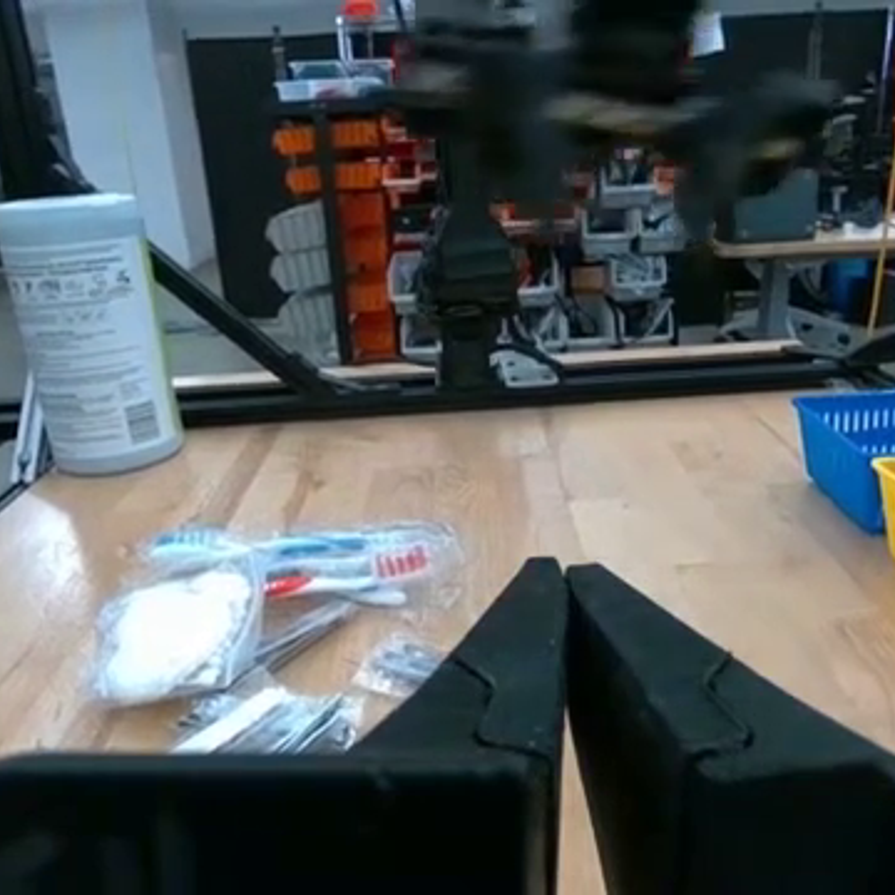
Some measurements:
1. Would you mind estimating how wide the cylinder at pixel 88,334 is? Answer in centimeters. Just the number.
10.2
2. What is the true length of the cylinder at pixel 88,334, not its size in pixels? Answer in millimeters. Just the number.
209
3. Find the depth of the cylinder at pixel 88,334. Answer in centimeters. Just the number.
60.3
